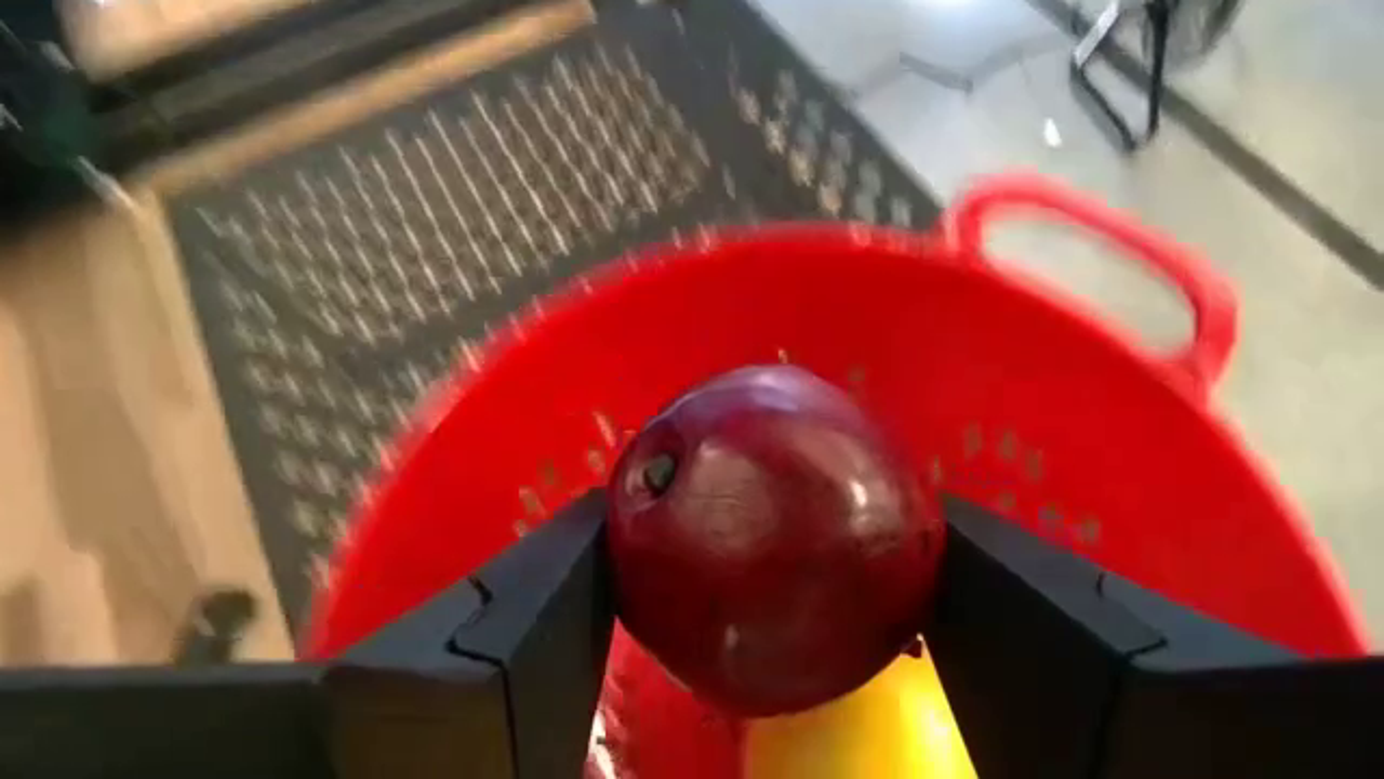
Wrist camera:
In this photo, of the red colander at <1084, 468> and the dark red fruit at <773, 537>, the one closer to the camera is the dark red fruit.
